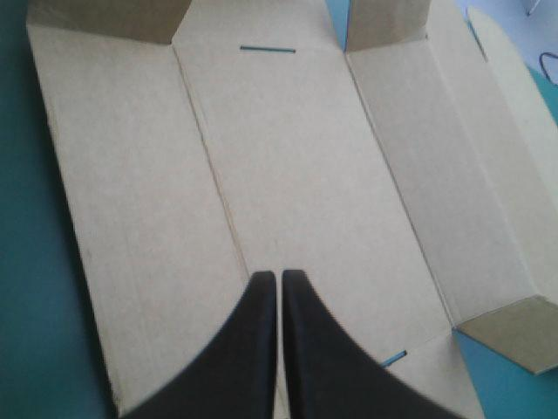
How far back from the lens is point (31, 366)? 215 millimetres
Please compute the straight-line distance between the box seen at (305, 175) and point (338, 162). 41 millimetres
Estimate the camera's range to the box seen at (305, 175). 349 millimetres
